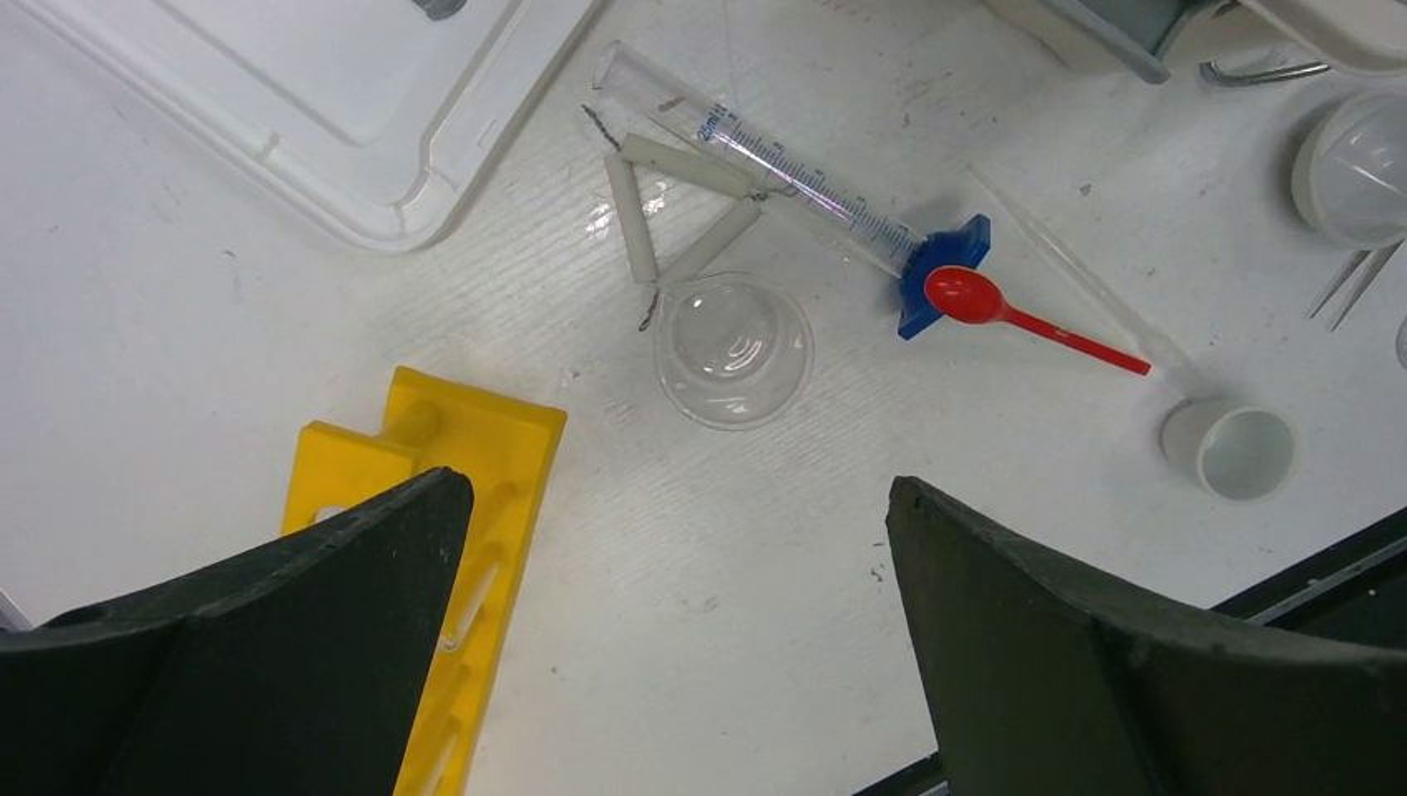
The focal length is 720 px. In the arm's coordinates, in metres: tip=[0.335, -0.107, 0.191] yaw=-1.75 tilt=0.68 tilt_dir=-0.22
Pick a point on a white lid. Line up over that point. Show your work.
White lid: pixel (359, 100)
Going straight down, the gripper lands at: (678, 361)
Gap right in the picture ≈ -0.134 m
Gap up in the picture ≈ 0.110 m
Picture right, in the arm's axes = (cos(yaw), sin(yaw)) = (cos(-1.75), sin(-1.75)) = (-0.178, -0.984)
Picture up, in the arm's axes = (-sin(yaw), cos(yaw)) = (0.984, -0.178)
Move = gap right × picture right + gap up × picture up = -0.134 × (-0.178, -0.984) + 0.110 × (0.984, -0.178) = (0.132, 0.112) m
New position = tip + move = (0.335, -0.107) + (0.132, 0.112) = (0.467, 0.005) m
Length of the move = √(0.132² + 0.112²) = 0.173 m
Lined up to begin with (within 0.02 m)? 0.173 ≥ 0.02, so no
